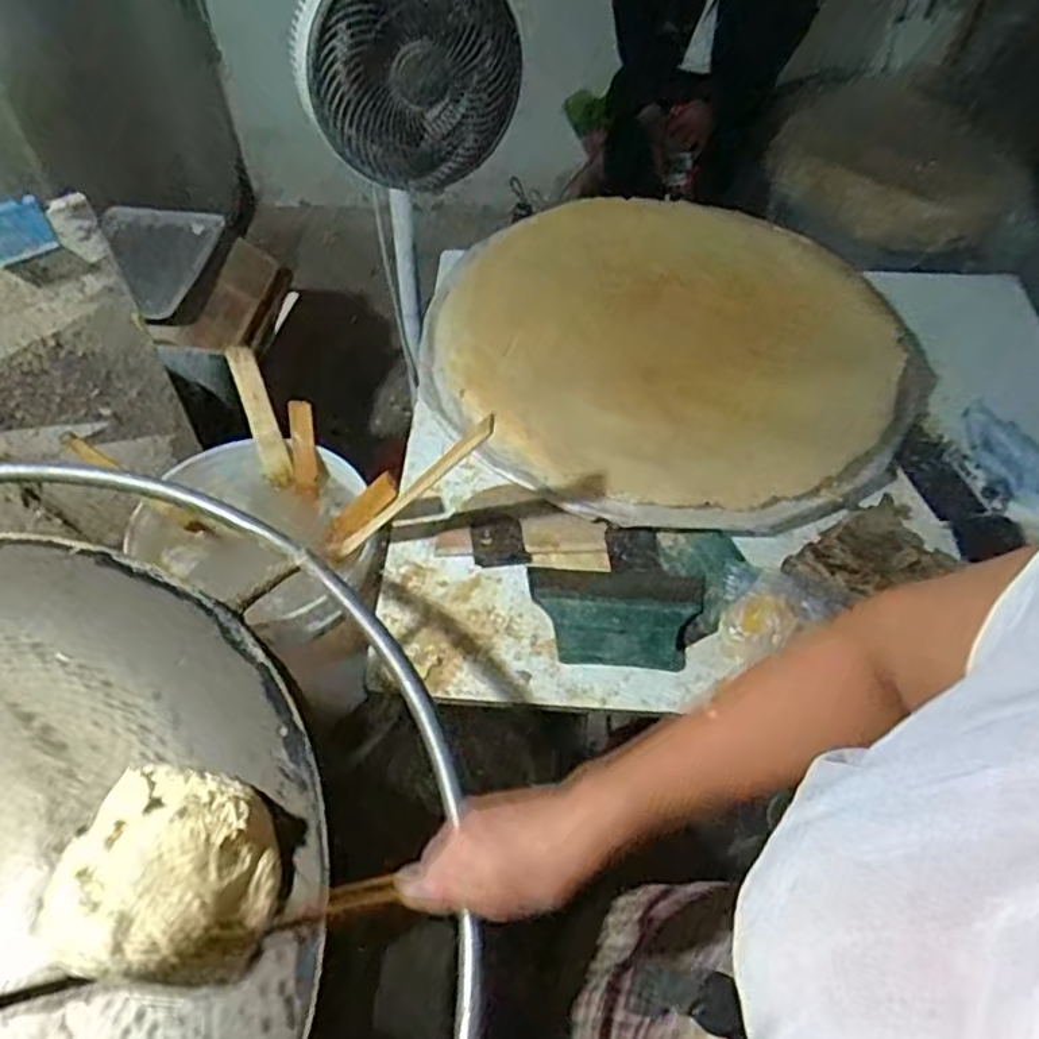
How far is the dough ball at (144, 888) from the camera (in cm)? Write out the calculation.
Edges: (46, 884), (282, 884)
Real size ≈ 14.7 cm
Apparent size = 282 - 46 = 236 px
Focal length ≈ 770 px
Depth = focal length × real size / apparent size = 770 × 14.7 / 236 = 48.0 cm
